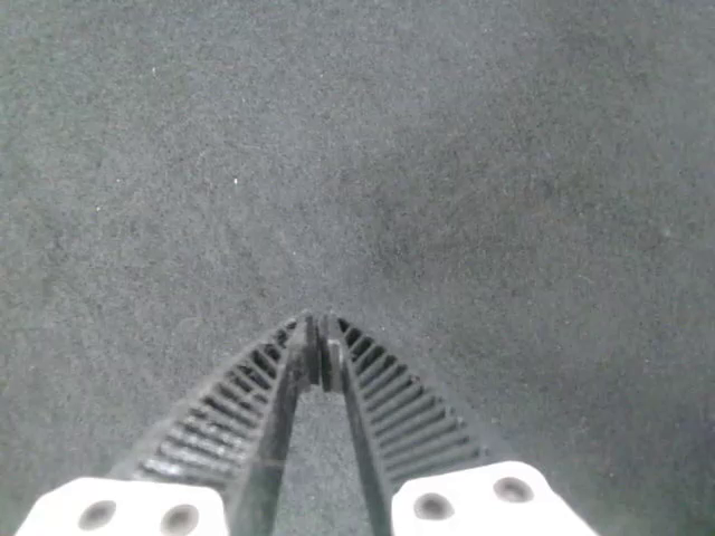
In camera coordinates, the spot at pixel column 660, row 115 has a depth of 158mm.
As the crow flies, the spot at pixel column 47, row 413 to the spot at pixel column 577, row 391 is 173mm.
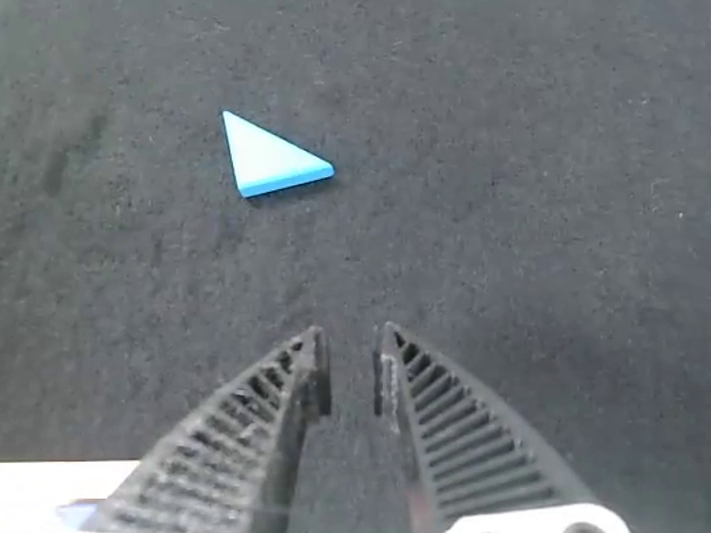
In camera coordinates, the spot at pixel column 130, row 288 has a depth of 212mm.
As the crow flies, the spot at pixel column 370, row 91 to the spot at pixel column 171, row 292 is 108mm.
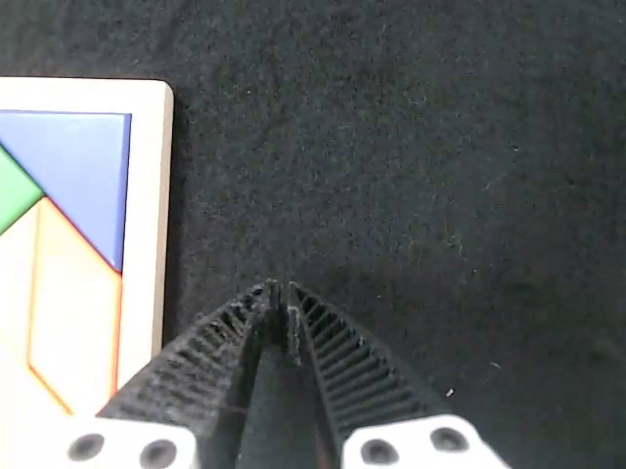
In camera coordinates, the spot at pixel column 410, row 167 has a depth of 138mm.
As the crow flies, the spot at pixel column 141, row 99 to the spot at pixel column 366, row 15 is 76mm.
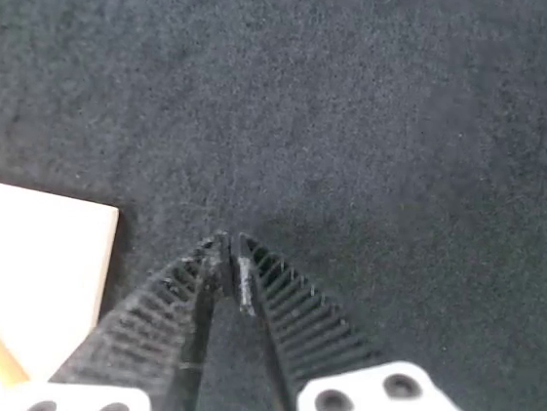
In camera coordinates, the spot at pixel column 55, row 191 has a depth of 132mm.
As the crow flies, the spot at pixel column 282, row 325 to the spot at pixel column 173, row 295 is 26mm.
